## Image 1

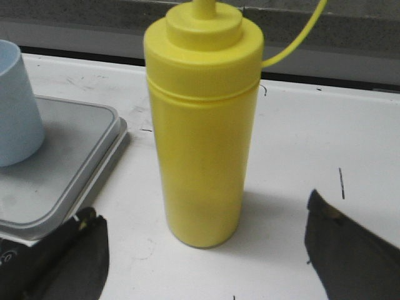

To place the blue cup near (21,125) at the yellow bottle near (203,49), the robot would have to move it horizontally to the right in the image.
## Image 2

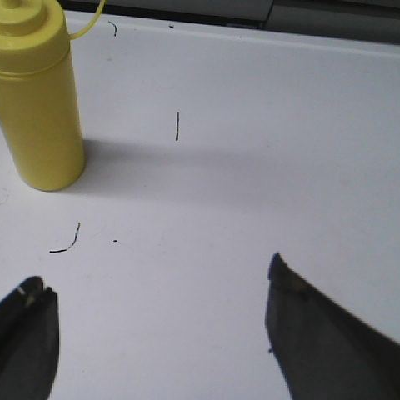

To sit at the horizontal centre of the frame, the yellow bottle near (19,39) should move right.
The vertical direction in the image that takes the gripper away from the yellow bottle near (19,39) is down.
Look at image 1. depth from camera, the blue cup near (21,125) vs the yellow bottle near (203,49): farther
